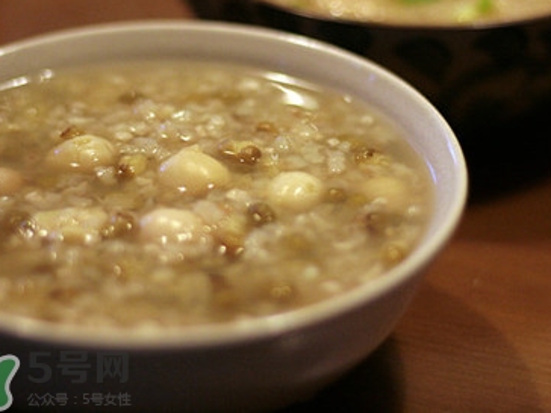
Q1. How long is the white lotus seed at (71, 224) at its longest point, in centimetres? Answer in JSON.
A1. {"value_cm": 1.6}

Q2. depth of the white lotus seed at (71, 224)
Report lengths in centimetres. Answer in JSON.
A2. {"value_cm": 30.0}

